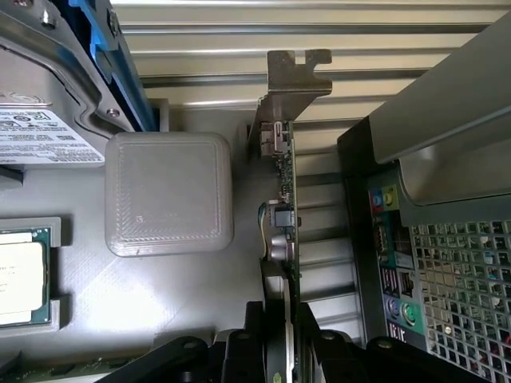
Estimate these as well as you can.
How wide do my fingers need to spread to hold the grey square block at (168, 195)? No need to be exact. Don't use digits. twenty-eight millimetres
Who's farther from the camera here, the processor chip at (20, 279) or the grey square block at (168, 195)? the processor chip
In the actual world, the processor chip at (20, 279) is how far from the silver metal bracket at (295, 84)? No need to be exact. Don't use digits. one hundred eighty-one millimetres
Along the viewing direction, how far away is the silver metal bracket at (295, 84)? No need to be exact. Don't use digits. one hundred two millimetres
